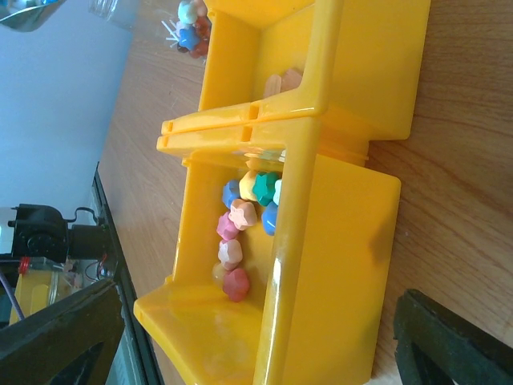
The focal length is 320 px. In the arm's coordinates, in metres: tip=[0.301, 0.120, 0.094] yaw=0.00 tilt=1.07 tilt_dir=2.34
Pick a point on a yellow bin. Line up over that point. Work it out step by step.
Yellow bin: at (305, 325)
Spot straight below the gripper: (285, 301)
Error right in the picture ≈ -0.010 m, ignoring height (the point only appears right of the landing spot because of the viewpoint)
Error up in the picture ≈ -0.010 m
Picture right, in the arm's axes = (cos(yaw), sin(yaw)) = (cos(0.00), sin(0.00)) = (1.000, 0.000)
Picture up, in the arm's axes = (-sin(yaw), cos(yaw)) = (0.000, 1.000)
Move = error right * picture right + error up * picture up = -0.010 * (1.000, 0.000) + (-0.010) * (0.000, 1.000) = (-0.010, -0.010) m
Goal = tip + move = (0.301, 0.120) + (-0.010, -0.010) = (0.291, 0.110) m
Length of the move = sqrt((-0.010)^2 + (-0.010)^2) = 0.014 m
Already lined up (within 0.02 m)? 0.014 < 0.02, so yes
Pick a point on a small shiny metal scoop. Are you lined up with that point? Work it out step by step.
Small shiny metal scoop: at (20, 15)
Spot straight below the gripper: (285, 301)
Error right in the picture ≈ -0.261 m
Error up in the picture ≈ 0.242 m
Picture right, in the arm's axes = (cos(yaw), sin(yaw)) = (cos(0.00), sin(0.00)) = (1.000, 0.000)
Picture up, in the arm's axes = (-sin(yaw), cos(yaw)) = (0.000, 1.000)
Move = error right * picture right + error up * picture up = -0.261 * (1.000, 0.000) + 0.242 * (0.000, 1.000) = (-0.261, 0.242) m
Goal = tip + move = (0.301, 0.120) + (-0.261, 0.242) = (0.040, 0.362) m
Length of the move = sqrt((-0.261)^2 + 0.242^2) = 0.356 m
Lined up (within 0.02 m)? 0.356 >= 0.02, so no
